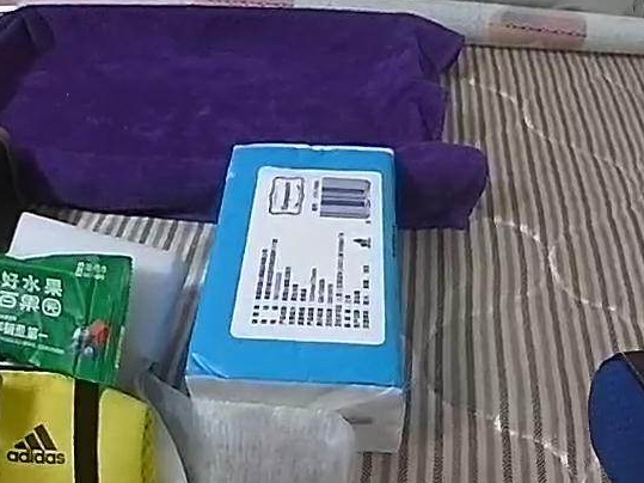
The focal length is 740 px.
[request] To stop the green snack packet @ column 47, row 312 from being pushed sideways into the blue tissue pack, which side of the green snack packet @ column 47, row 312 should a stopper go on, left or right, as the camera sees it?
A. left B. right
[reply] B.
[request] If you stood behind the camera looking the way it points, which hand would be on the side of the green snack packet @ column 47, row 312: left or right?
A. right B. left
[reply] B.
